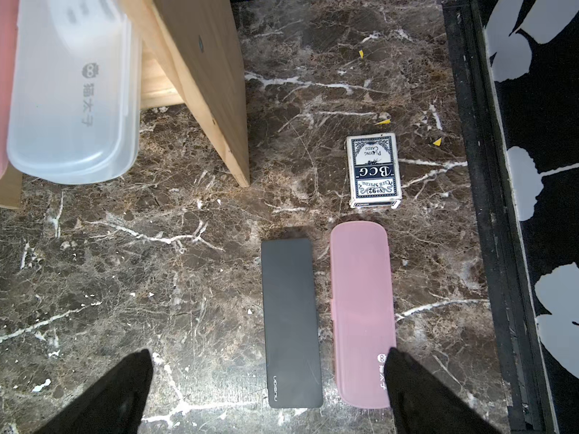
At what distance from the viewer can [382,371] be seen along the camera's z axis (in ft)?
1.036

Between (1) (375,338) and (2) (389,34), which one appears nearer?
(1) (375,338)

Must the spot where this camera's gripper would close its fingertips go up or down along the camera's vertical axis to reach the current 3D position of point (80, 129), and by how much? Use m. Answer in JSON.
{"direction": "up", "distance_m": 0.101}

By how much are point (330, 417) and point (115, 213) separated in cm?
41.5

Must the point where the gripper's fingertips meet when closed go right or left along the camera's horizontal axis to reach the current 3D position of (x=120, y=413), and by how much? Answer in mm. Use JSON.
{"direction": "left", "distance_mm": 45}

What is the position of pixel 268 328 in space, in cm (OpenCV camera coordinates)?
(-2.9, 13.7, 31.5)

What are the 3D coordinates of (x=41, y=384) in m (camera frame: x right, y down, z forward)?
(-0.366, 0.231, 0.316)

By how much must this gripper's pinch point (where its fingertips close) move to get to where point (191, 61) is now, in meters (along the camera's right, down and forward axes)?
(-0.052, -0.143, 0.054)

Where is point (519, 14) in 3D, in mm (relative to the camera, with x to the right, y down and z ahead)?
(334, -278, 403)

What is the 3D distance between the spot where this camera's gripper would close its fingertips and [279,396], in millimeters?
259

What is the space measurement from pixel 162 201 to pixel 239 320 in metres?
0.205

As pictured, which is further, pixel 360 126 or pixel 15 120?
pixel 360 126

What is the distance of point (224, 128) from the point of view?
0.745 ft

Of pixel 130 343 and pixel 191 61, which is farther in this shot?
pixel 130 343

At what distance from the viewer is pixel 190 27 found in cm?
15.0

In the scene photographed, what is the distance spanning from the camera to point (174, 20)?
0.415ft

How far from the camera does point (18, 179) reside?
0.359m

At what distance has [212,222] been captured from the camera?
1.175 ft

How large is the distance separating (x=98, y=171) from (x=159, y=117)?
303 millimetres

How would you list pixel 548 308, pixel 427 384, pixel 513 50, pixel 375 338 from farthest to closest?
pixel 513 50, pixel 548 308, pixel 375 338, pixel 427 384

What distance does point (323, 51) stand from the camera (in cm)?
40.2

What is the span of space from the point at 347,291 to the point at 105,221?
0.377 m

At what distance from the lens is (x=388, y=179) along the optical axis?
1.153 feet

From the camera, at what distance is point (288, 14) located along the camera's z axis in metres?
0.412

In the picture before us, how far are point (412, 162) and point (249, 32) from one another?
32.6 centimetres

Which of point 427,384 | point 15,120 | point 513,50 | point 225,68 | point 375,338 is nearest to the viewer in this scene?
point 427,384

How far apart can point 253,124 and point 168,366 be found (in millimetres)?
355
